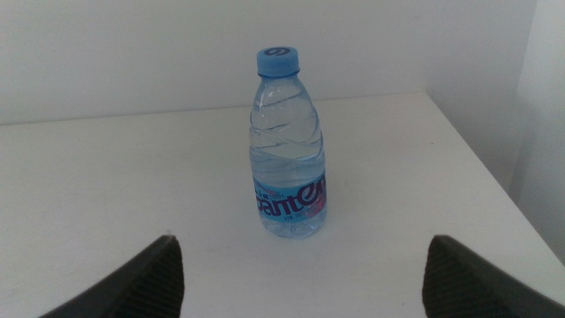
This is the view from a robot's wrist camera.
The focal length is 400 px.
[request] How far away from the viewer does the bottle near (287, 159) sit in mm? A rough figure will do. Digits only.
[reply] 321
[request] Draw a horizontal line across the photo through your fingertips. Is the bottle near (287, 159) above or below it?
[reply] above
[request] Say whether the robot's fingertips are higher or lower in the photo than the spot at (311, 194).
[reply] lower
